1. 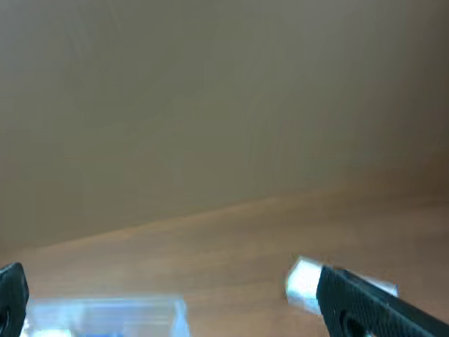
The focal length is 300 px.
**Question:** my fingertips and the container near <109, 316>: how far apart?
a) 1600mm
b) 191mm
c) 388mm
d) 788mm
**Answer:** c

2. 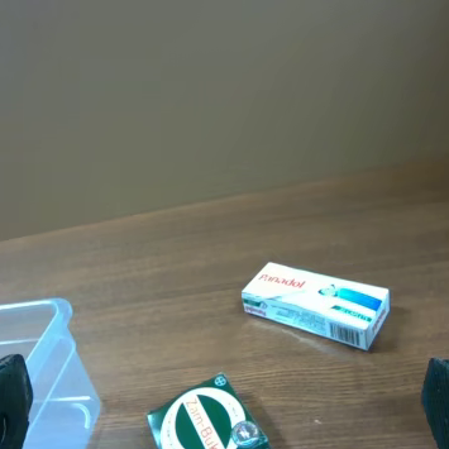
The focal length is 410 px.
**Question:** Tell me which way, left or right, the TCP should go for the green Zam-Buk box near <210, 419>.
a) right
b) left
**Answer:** b

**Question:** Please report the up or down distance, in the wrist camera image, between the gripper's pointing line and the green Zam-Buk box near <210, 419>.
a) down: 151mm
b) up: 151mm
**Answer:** a

